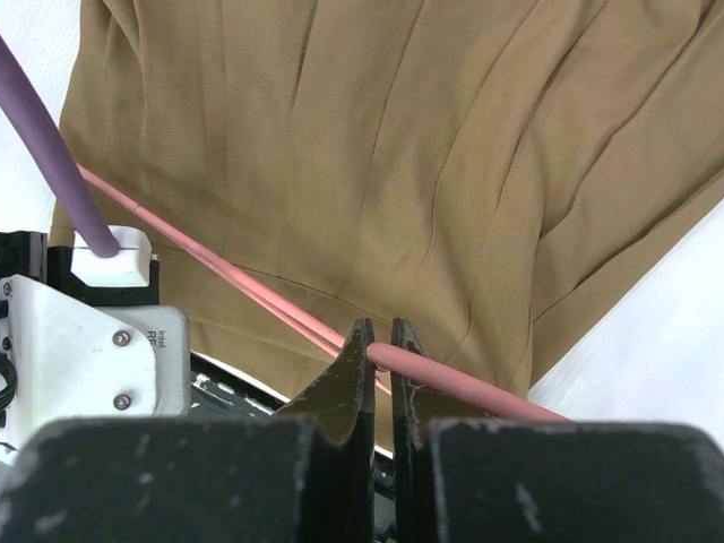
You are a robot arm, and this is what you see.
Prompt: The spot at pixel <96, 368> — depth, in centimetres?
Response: approximately 16 centimeters

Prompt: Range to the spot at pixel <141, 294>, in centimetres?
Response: approximately 17 centimeters

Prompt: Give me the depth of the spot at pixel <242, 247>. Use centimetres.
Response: approximately 30 centimeters

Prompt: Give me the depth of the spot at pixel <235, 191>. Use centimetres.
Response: approximately 30 centimeters

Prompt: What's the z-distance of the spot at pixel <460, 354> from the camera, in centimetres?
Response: approximately 29 centimeters

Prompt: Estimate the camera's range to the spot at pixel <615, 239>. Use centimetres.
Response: approximately 30 centimeters

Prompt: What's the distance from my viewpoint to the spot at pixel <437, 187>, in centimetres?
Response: approximately 28 centimeters

